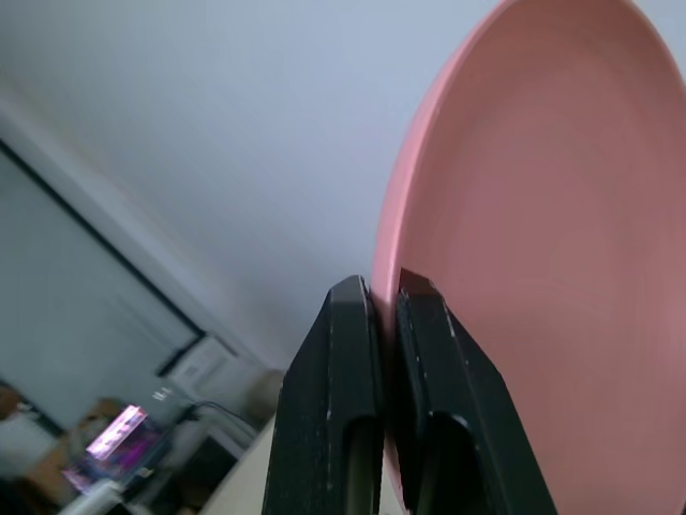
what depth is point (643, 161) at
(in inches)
7 in
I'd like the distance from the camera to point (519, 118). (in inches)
5 in
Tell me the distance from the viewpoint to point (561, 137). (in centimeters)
15 cm
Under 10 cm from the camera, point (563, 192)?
No
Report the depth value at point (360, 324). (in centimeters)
7 cm
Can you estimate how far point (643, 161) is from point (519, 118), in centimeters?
8 cm
